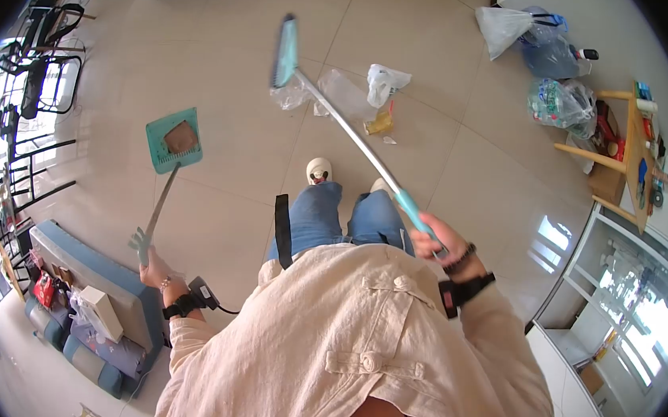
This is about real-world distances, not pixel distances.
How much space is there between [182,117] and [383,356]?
1.111 metres

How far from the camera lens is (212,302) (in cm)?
39.1

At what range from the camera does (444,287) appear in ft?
1.164

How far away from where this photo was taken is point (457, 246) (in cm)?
36.5

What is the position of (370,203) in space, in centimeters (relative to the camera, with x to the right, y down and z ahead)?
(11.2, -1.4, 74.5)

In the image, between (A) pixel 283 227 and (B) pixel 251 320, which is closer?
(B) pixel 251 320

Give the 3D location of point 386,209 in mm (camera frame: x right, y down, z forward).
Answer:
(146, 2, 676)

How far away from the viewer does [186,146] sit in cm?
94.3

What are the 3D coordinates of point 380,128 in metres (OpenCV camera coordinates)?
(0.212, -0.368, 1.061)

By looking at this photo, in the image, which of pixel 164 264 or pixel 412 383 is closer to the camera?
pixel 412 383

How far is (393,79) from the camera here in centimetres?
94.0

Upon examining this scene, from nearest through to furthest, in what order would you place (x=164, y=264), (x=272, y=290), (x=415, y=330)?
(x=415, y=330)
(x=272, y=290)
(x=164, y=264)

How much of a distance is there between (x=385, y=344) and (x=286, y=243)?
0.299 meters

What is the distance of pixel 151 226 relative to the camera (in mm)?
456

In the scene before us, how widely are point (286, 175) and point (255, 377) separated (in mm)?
1077

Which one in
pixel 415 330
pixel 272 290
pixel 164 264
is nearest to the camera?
pixel 415 330

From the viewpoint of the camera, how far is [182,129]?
88.6 cm

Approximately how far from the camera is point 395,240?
1.845 feet

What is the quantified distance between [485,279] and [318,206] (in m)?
0.491

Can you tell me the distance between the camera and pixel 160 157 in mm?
880

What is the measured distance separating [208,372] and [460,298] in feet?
1.210

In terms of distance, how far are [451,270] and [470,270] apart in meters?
0.035
